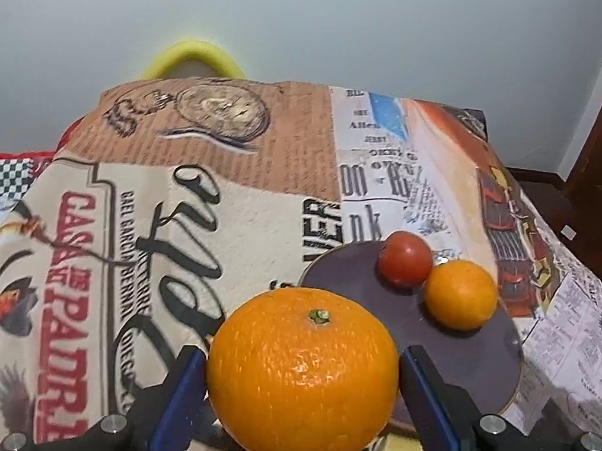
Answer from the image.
(1) I'm wondering whether the tomato at x=404, y=262 is less wide than 3 cm.
Solution: no
(2) So which is further, the printed newspaper-and-vintage-poster cloth at x=190, y=197 or the round dark purple plate at x=483, y=361?
Solution: the printed newspaper-and-vintage-poster cloth
(3) Need depth of the tomato at x=404, y=262 from the camera.
Solution: 29.4 cm
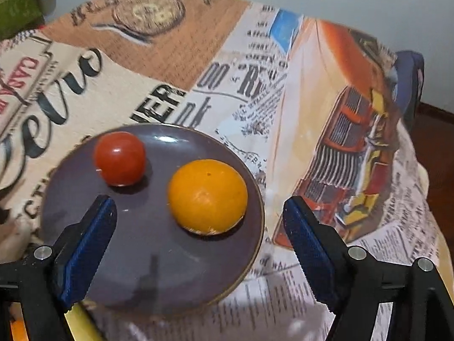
(4) I'm wondering whether the orange at x=206, y=190 is less wide than 2.7 cm.
Solution: no
(5) Need depth of the orange at x=206, y=190 from the camera.
Solution: 19.0 cm
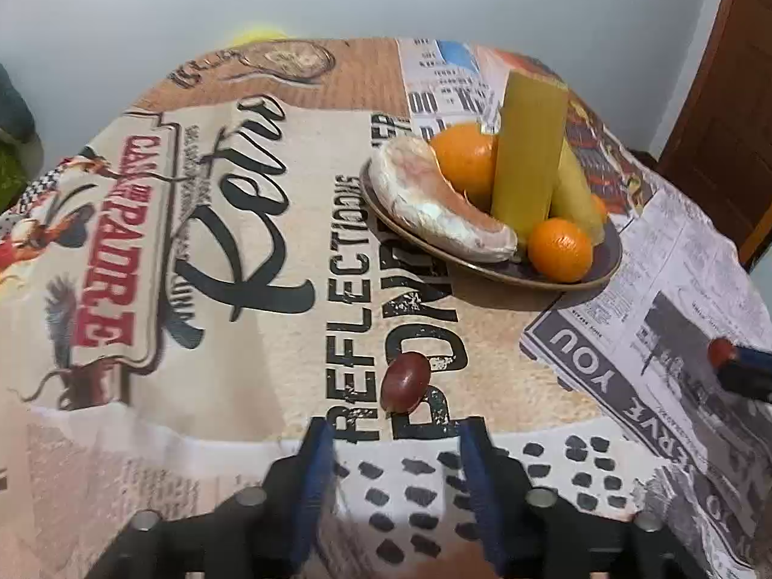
(6) I'm wondering whether the small reddish-brown oval fruit at x=405, y=380 is less wide than 4.6 cm.
Solution: yes
(7) Need depth of the dark round plate at x=607, y=255 from the camera.
Solution: 21.9 cm
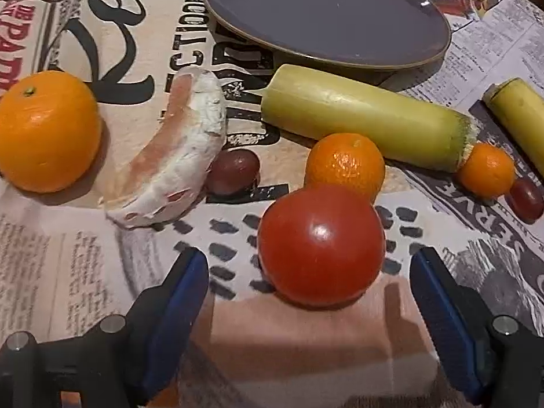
(8) I'm wondering whether the red tomato at x=321, y=236 is less wide than 6 cm.
Solution: yes
(9) Need depth of the dark plate at x=327, y=10 from the camera.
Solution: 26.7 cm
